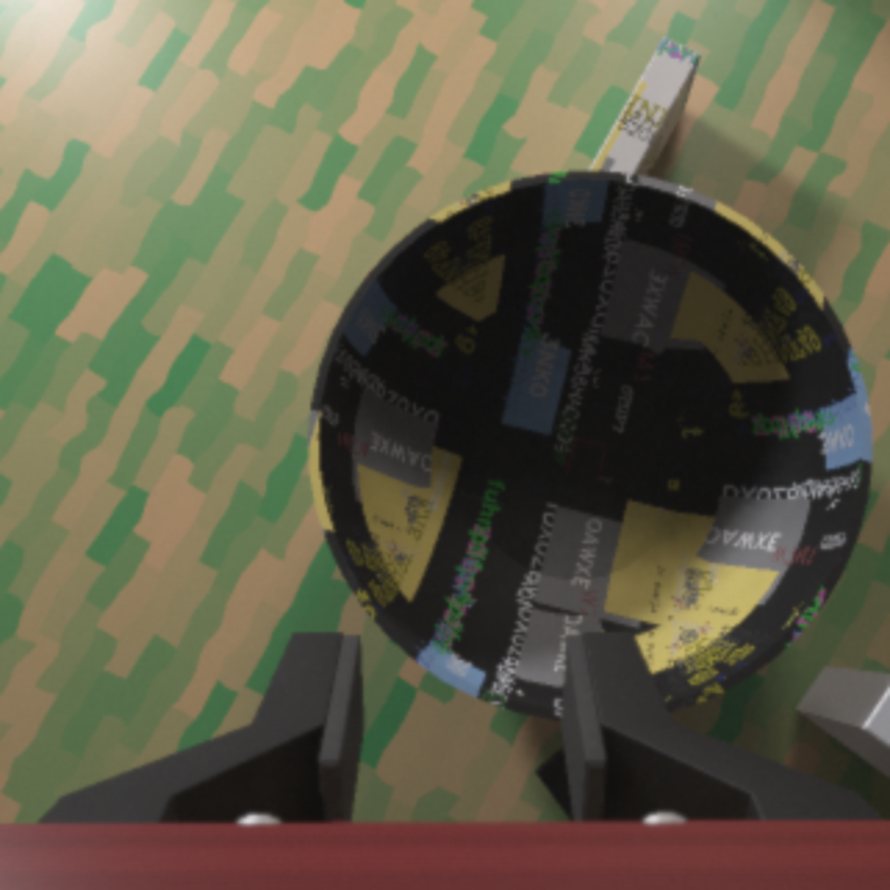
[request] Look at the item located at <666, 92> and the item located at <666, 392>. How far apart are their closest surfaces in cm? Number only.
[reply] 2
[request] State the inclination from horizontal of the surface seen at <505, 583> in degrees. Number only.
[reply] 42
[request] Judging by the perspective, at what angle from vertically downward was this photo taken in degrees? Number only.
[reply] 11
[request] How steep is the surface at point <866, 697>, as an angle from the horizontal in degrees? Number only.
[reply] 89
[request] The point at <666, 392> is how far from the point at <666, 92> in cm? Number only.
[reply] 12
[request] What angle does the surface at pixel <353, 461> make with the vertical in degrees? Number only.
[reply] 19
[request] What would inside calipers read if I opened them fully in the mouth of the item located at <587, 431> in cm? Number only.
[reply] 18
